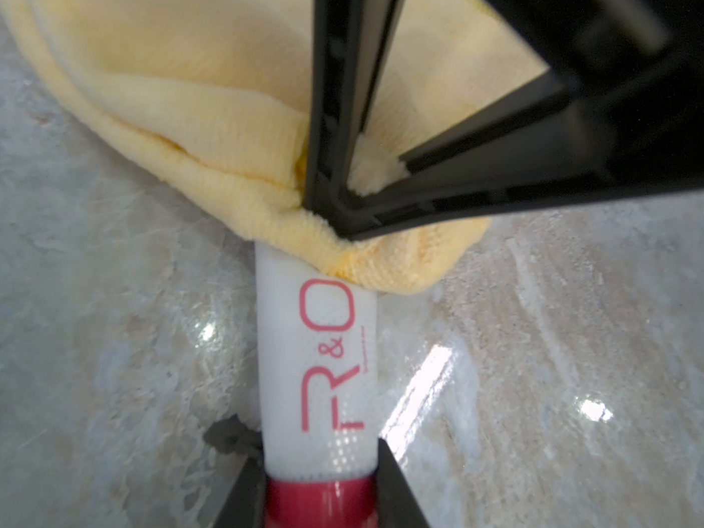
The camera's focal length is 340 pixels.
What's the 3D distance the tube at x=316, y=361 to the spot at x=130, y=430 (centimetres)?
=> 5.9 centimetres
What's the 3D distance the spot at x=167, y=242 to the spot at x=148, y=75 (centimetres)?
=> 4.5 centimetres
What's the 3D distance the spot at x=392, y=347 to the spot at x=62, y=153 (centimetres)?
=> 12.4 centimetres
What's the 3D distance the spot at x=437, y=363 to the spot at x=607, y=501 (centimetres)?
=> 7.4 centimetres
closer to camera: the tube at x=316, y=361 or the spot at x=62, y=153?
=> the tube at x=316, y=361
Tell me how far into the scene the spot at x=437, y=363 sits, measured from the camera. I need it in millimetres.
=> 120 millimetres
